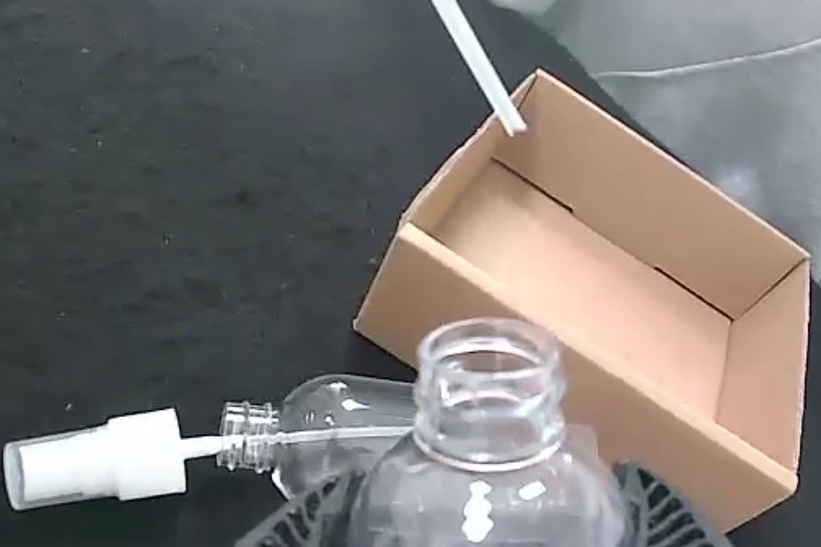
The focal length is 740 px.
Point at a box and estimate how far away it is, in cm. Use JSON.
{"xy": [598, 292], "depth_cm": 32.8}
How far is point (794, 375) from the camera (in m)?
0.277
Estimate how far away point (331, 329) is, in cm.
25.7
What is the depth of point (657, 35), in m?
0.404
